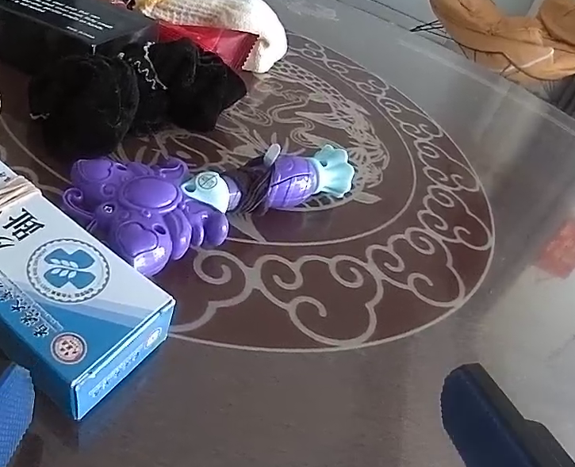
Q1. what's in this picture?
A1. a dark, shiny table with a swirly round design holds a blue and white box, a shiny purple plastic object, something black and fuzzy, and a few other items.

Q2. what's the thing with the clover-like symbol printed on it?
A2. it's a blue and white box with dark characters printed on it.

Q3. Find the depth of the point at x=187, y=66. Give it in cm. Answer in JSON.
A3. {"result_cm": 21}

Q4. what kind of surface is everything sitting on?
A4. a dark glossy tabletop with a pale swirl pattern

